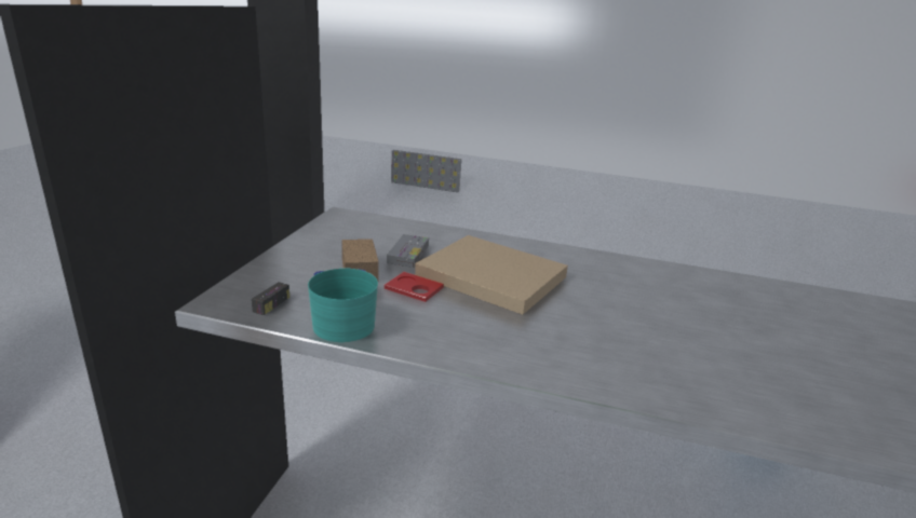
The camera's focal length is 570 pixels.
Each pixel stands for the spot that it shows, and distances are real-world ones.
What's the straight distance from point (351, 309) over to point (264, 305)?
Around 17.1 cm
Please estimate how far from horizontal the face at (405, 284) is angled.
Around 4 degrees
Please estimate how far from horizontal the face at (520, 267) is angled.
Around 0 degrees
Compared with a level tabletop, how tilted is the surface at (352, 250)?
Around 0 degrees
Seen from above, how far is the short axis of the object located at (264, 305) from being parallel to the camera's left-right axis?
Around 20 degrees
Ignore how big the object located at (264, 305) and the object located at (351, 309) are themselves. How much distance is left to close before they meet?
Around 7.9 cm
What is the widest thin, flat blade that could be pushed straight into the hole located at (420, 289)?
Around 3.3 cm
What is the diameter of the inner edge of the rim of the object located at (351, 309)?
Around 10.4 cm
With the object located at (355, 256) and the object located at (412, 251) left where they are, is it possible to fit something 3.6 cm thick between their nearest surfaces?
Nope
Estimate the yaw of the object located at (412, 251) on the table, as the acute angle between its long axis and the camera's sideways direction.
Around 78 degrees
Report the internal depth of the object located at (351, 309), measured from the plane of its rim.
Around 7.4 cm
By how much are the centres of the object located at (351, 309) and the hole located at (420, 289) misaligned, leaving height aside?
Around 16.9 cm
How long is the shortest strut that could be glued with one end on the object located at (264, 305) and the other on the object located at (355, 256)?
Around 10.4 cm
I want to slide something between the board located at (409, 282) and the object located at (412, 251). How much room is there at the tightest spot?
Around 4.0 cm
